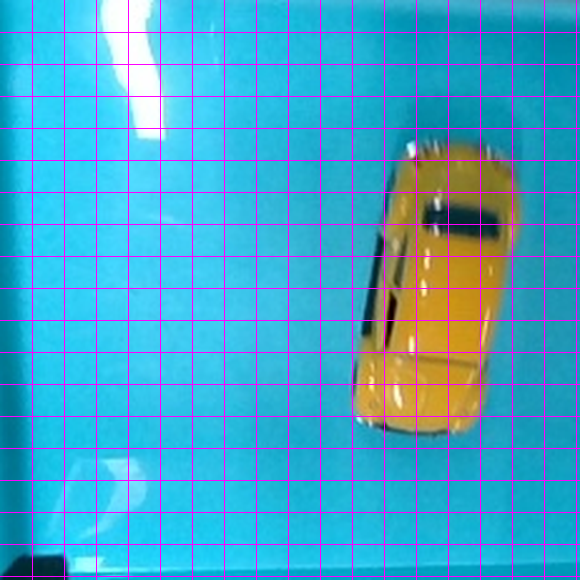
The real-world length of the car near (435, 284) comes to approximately 0.090 metres.
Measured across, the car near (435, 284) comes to 0.037 metres.
